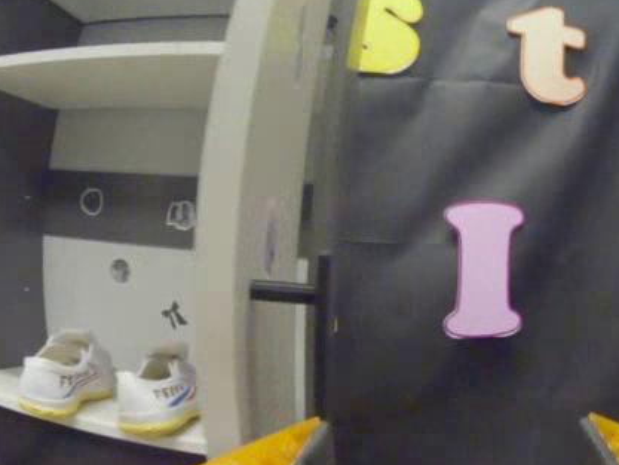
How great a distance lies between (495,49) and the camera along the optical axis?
3.065ft

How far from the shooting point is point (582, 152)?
886 millimetres

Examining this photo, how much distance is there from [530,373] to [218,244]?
92.1 centimetres

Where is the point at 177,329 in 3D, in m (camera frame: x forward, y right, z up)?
(0.725, -0.217, -0.167)

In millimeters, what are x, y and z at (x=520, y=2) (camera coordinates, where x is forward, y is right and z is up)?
(938, 461, 640)

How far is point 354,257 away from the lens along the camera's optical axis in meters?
0.94

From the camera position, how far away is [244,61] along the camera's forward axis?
17.4cm

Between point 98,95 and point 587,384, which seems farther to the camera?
point 587,384

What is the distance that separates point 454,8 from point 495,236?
61.1 cm

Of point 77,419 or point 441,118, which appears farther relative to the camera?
point 441,118

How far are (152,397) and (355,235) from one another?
58.6 cm

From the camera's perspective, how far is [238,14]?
173 millimetres

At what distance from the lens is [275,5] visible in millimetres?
180

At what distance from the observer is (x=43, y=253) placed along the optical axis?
0.75m

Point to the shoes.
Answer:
(60, 378)

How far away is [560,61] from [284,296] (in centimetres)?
103.0

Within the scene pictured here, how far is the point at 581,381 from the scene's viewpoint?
86.5cm

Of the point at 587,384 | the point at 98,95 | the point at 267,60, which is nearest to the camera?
the point at 267,60
